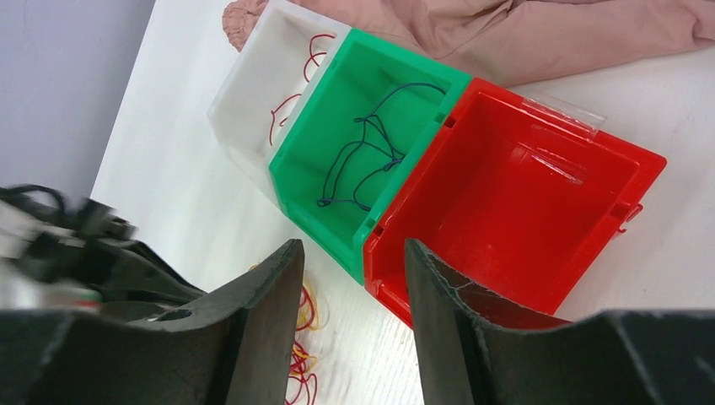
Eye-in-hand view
1. Stitching this image onto the left end of a panorama, would the red bin @ (524, 187) sit nearer the stitch line than the far edge?
Yes.
2. Would pulling the red bin @ (524, 187) to the right bring it closer to the centre of the photo?
No.
